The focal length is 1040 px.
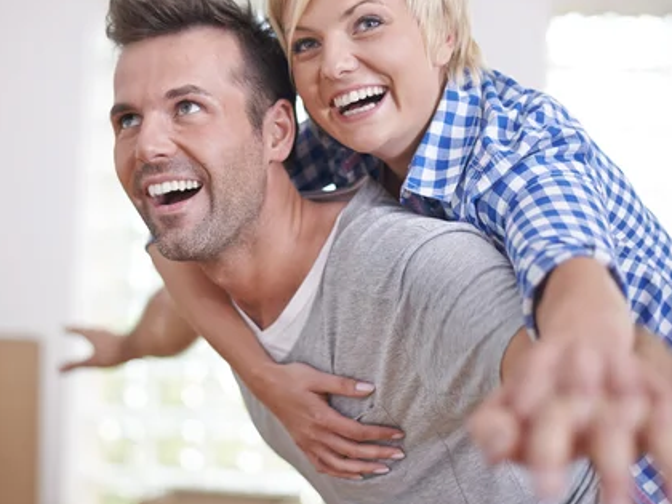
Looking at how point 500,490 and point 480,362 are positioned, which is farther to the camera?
point 500,490

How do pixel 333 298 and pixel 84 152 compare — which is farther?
pixel 84 152

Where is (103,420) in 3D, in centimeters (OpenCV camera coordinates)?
(-72, 52, 318)

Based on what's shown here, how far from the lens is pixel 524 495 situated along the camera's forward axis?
119 cm

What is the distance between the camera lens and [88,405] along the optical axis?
3154 millimetres

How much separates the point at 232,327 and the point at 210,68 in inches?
13.5

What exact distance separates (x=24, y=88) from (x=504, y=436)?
2697mm

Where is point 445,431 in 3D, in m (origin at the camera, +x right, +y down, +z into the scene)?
(0.12, 0.20, 1.15)

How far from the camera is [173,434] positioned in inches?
126

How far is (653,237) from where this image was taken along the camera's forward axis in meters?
1.21

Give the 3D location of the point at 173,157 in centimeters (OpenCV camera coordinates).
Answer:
(-21, -12, 131)

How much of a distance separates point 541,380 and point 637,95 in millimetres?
2844

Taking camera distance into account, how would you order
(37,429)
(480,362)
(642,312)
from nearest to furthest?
1. (480,362)
2. (642,312)
3. (37,429)

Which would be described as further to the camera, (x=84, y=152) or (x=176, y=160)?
(x=84, y=152)

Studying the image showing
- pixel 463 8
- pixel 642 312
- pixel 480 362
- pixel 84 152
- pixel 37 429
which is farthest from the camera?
pixel 84 152

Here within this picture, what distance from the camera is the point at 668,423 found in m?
0.57

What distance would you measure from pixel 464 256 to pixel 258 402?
0.56m

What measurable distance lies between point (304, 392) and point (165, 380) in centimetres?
206

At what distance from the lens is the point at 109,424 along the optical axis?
3.19 meters

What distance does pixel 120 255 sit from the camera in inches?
126

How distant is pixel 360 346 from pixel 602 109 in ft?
7.57

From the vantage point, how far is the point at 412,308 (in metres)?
1.05

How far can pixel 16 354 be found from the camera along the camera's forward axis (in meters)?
2.58
